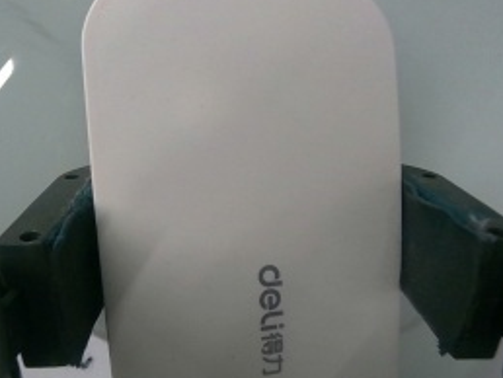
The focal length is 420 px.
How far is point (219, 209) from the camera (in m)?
0.091
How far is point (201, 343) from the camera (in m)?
0.095
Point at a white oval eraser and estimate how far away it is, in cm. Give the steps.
Position in the image: (242, 117)
Edges: (98, 220), (400, 220)
Size in pixels = 400 - 98 = 302 px
Real size ≈ 6.7 cm
Distance from the camera = focal length * real size / size in pixels = 420 * 6.7 / 302 = 9.3 cm
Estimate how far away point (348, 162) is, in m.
0.093
